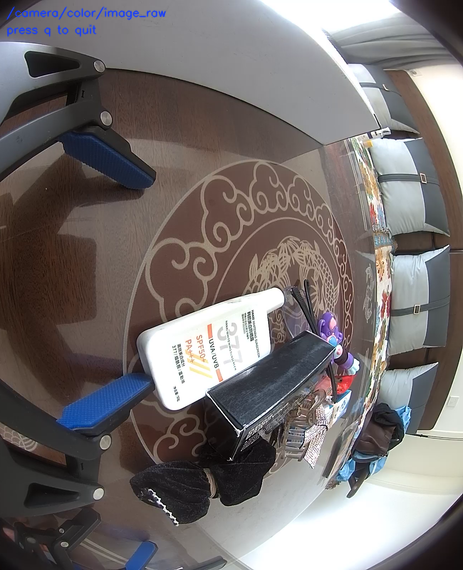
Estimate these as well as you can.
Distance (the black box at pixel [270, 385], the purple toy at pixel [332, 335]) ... 13.2 cm
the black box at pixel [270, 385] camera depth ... 11.4 cm
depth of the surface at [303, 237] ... 20.4 cm
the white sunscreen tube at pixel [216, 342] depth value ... 12.3 cm
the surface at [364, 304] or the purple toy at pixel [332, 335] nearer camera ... the purple toy at pixel [332, 335]
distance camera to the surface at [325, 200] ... 24.1 cm
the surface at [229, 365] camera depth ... 12.6 cm
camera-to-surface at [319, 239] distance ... 22.5 cm
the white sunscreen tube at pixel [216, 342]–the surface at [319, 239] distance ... 17.5 cm
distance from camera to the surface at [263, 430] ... 11.1 cm
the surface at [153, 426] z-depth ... 11.4 cm
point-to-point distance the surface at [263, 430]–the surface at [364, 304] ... 34.3 cm
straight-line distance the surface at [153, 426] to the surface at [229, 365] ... 6.5 cm
